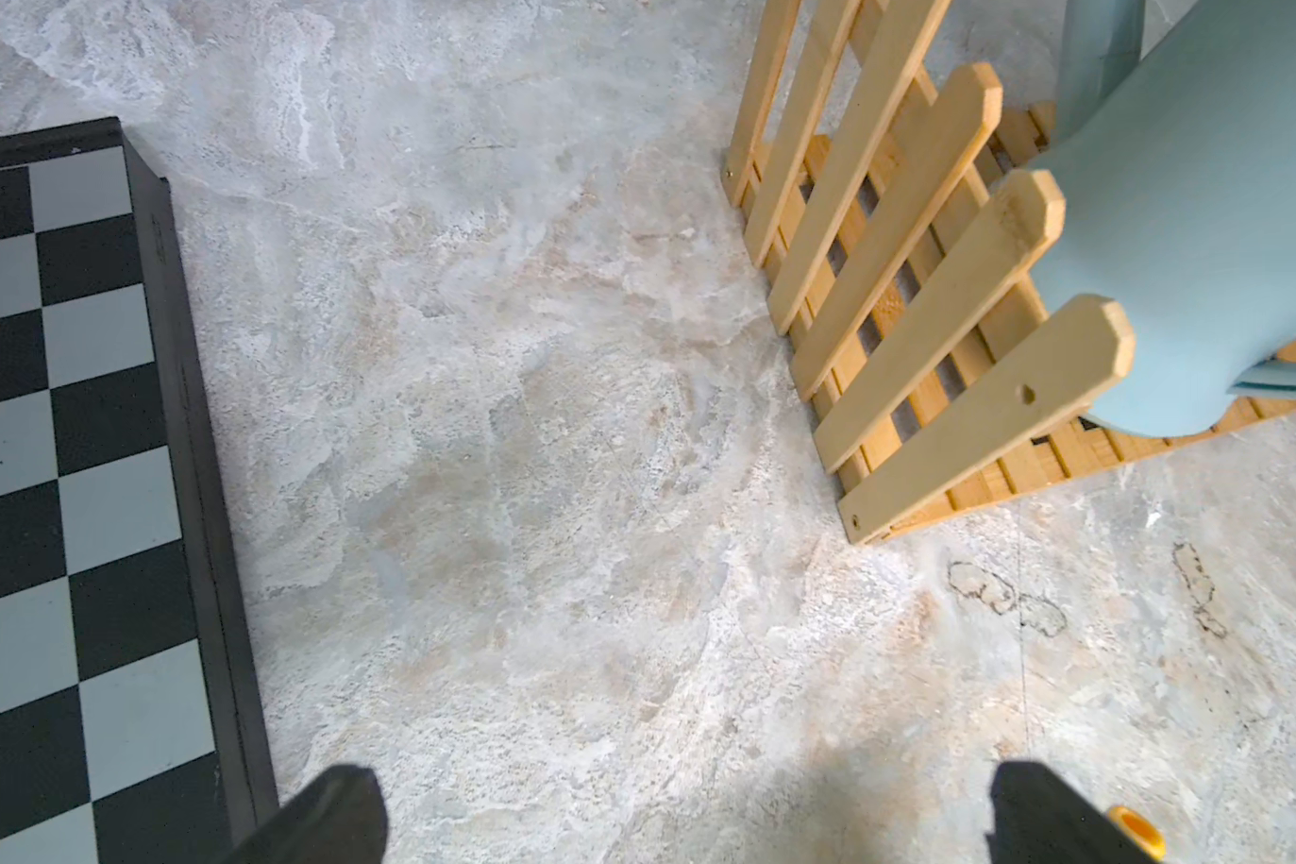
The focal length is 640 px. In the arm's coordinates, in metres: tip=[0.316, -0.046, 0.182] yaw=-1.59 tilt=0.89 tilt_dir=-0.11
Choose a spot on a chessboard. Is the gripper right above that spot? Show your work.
Chessboard: pixel (31, 768)
Where the gripper would land: (641, 755)
Gap right in the picture ~ -0.194 m
Gap up in the picture ~ -0.001 m
Picture right, in the arm's axes = (cos(yaw), sin(yaw)) = (cos(-1.59), sin(-1.59)) = (-0.019, -1.000)
Picture up, in the arm's axes = (-sin(yaw), cos(yaw)) = (1.000, -0.019)
Move = gap right * picture right + gap up * picture up = -0.194 * (-0.019, -1.000) + (-0.001) * (1.000, -0.019) = (0.003, 0.194) m
New position = tip + move = (0.316, -0.046) + (0.003, 0.194) = (0.319, 0.148) m
Length of the move = sqrt(0.003**2 + 0.194**2) = 0.194 m
Lined up (within 0.02 m)? 0.194 >= 0.02, so no
